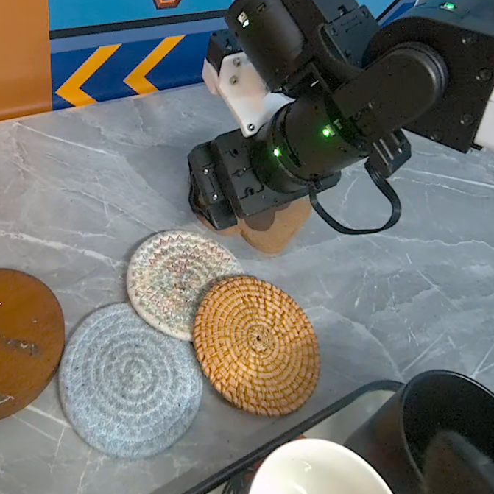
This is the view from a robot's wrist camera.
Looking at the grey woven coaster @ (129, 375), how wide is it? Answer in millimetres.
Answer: Best guess: 106 millimetres.
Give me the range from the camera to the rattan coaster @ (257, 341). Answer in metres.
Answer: It's about 0.397 metres away.
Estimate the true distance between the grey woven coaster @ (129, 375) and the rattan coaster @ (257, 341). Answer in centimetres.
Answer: Around 10.4 centimetres, point to point.
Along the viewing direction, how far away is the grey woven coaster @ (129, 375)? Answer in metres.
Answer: Estimated at 0.369 metres.
